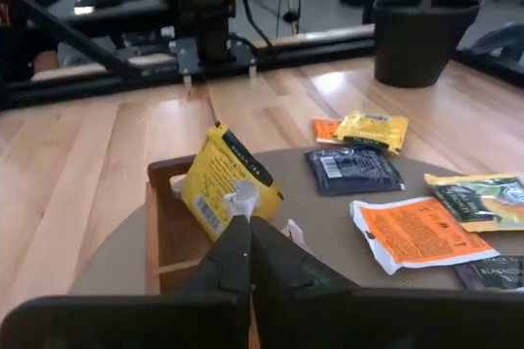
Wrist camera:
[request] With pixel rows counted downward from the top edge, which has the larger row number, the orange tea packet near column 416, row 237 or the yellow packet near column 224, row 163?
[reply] the orange tea packet
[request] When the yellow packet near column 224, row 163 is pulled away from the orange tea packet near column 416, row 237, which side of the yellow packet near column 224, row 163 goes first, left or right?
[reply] left
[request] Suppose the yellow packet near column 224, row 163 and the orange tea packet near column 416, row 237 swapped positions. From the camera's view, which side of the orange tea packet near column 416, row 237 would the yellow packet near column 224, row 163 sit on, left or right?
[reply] right
